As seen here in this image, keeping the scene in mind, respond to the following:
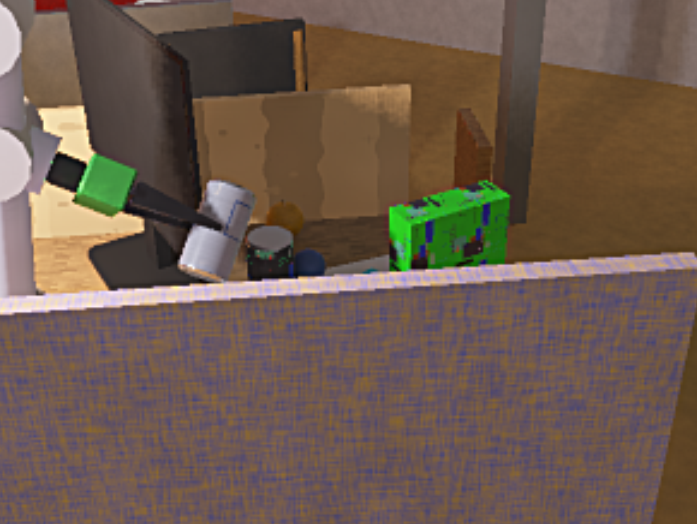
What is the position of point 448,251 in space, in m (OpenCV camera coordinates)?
(0.139, -0.017, 1.346)

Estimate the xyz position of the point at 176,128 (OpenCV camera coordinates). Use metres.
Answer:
(-0.229, -0.178, 1.228)

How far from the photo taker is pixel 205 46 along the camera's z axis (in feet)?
8.52

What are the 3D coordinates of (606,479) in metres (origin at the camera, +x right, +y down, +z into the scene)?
(0.205, 0.173, 0.783)

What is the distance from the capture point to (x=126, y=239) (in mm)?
1646

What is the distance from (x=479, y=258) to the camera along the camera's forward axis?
138.3 centimetres

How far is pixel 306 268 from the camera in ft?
4.92

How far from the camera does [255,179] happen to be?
191.3cm

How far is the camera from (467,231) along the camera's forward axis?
1346 mm

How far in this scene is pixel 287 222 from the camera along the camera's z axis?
1.62 metres

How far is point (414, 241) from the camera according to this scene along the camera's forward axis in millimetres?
1305

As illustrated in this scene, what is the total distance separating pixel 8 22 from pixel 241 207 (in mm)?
362

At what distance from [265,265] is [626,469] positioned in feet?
2.49

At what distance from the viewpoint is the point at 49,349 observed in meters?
0.66
